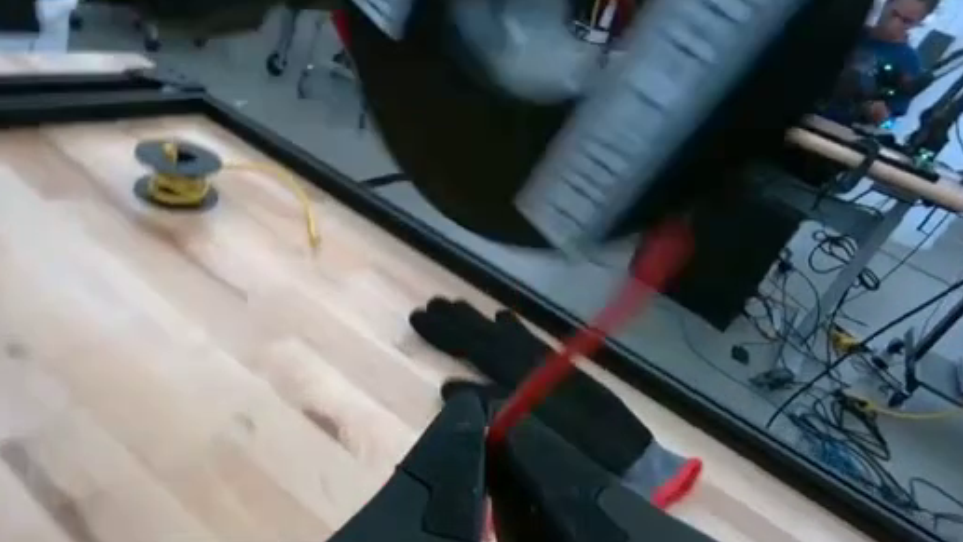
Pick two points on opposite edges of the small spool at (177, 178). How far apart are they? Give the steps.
Actual size ≈ 6.0 cm
Opposite edges: (177, 140), (177, 211)
Size in pixels = 211 - 140 = 71 px
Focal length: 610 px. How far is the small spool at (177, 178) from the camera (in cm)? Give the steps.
Depth = focal length * actual size / size in pixels = 610 * 6.0 / 71 = 51.5 cm
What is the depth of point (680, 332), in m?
2.25
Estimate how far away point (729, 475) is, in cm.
42.3
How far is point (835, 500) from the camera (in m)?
0.42
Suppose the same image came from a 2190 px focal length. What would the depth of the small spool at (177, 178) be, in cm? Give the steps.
Depth = focal length * actual size / size in pixels = 2190 * 6.0 / 71 = 185.1 cm
